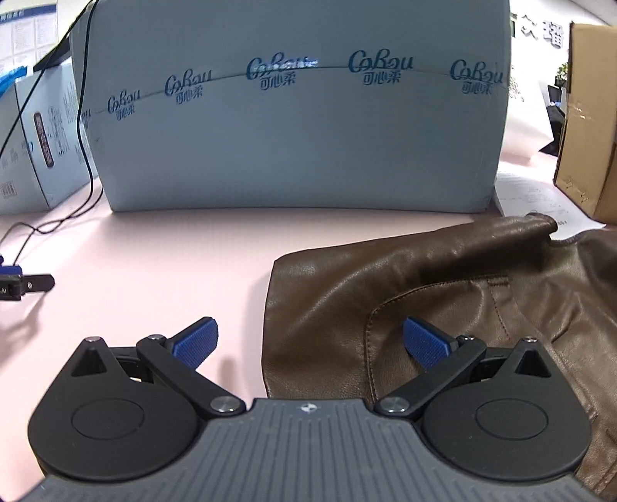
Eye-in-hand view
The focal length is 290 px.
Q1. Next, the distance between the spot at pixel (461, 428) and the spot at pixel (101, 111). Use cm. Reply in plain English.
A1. Straight line: 39.2 cm.

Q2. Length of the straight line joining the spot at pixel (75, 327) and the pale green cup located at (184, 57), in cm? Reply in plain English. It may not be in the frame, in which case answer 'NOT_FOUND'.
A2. NOT_FOUND

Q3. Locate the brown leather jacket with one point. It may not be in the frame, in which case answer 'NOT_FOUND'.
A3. (443, 293)

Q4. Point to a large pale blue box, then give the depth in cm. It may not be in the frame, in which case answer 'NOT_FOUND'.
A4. (293, 115), 24.2 cm

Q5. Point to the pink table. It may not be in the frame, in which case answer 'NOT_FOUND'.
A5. (162, 270)

